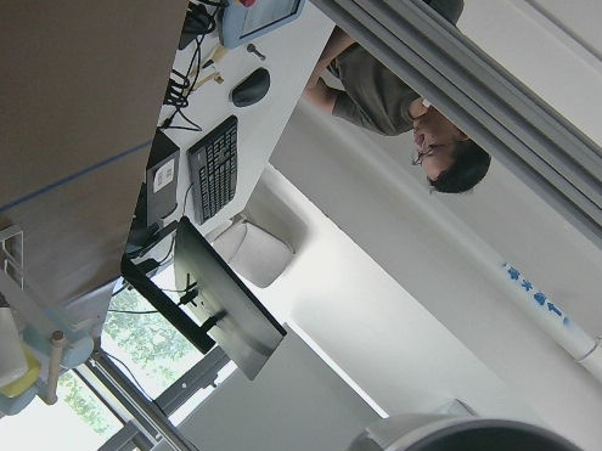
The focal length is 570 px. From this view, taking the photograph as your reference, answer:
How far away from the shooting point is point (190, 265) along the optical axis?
123.5 centimetres

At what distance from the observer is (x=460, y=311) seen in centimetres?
245.2

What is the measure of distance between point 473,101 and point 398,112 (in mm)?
1393

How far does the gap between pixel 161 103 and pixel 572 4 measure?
1.944 metres

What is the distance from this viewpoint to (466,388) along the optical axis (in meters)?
2.489

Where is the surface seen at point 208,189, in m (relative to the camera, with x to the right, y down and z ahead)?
(-0.242, -0.095, 1.486)

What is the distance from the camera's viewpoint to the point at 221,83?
115.8 cm

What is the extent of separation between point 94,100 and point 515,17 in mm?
2088

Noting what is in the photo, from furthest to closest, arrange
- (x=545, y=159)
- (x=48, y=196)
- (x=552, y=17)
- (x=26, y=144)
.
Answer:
(x=552, y=17) > (x=48, y=196) > (x=26, y=144) > (x=545, y=159)

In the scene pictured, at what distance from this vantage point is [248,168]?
1670 millimetres

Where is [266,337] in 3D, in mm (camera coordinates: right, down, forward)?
(-70, 229, 1151)

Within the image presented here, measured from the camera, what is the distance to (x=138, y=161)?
89.6cm

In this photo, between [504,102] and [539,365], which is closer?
[504,102]

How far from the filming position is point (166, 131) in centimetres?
112.9

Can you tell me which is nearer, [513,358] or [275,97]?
[275,97]

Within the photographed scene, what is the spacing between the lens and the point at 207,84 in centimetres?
111.9

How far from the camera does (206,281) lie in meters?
1.211

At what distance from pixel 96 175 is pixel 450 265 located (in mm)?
2000

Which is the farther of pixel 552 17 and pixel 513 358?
pixel 513 358

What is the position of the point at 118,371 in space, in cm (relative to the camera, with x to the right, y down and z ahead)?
(-45.6, 36.6, 140.5)

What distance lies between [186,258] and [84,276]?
229 mm

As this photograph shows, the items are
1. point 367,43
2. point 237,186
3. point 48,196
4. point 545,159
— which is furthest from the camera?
point 237,186

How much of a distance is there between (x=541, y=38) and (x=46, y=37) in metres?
2.191
